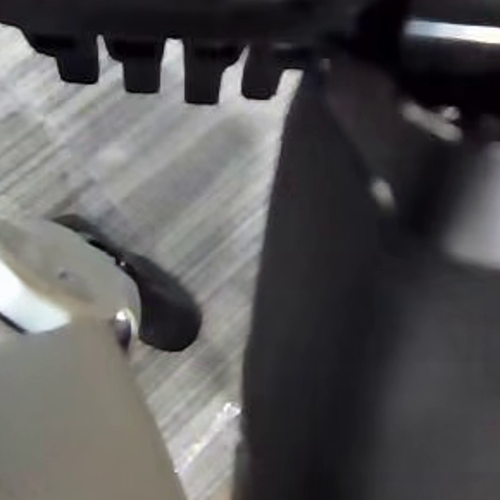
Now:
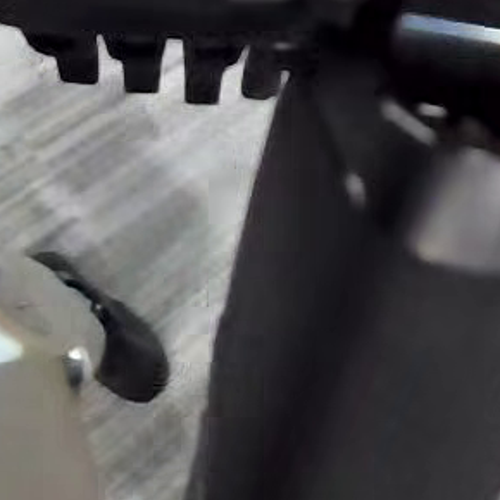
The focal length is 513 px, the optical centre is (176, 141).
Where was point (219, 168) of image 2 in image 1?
[235, 117]
